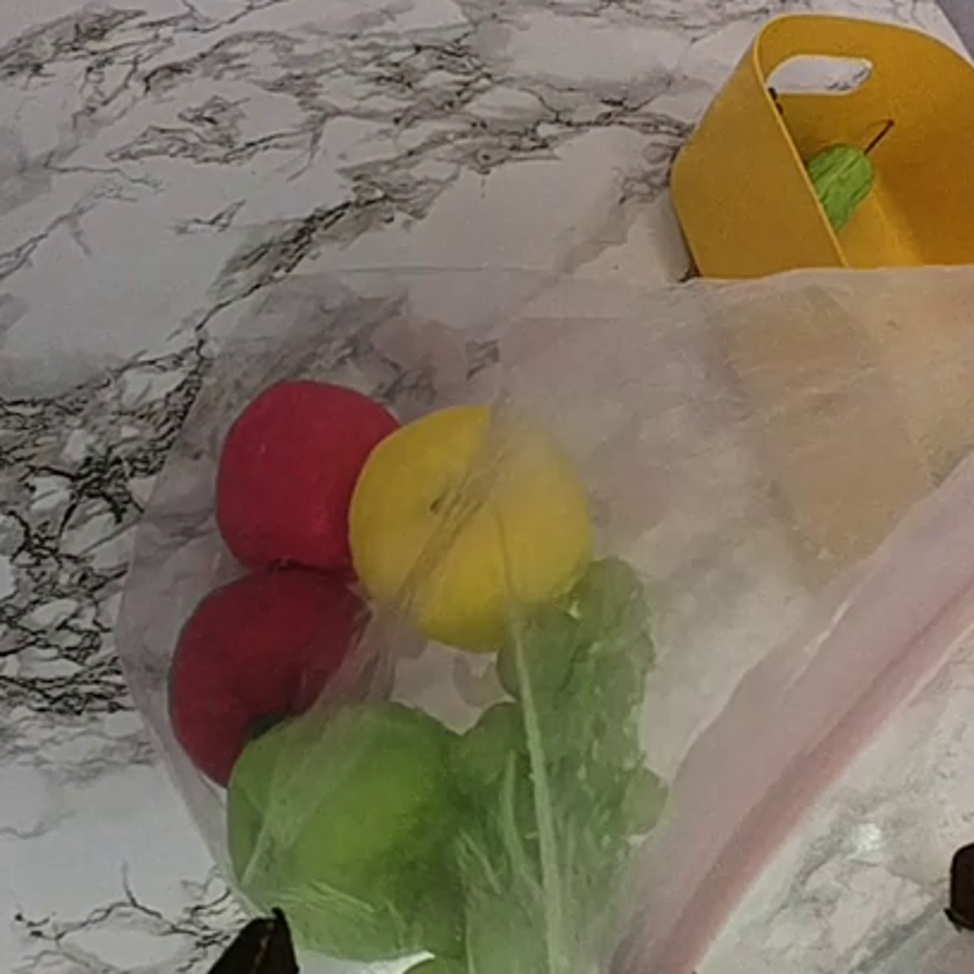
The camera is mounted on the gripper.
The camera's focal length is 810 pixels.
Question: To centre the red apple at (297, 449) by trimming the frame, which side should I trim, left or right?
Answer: Right.

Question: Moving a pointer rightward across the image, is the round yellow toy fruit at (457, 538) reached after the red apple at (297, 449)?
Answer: Yes.

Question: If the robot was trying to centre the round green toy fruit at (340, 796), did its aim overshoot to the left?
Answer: No.

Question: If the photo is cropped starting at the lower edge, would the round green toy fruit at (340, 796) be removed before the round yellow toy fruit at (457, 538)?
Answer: Yes.

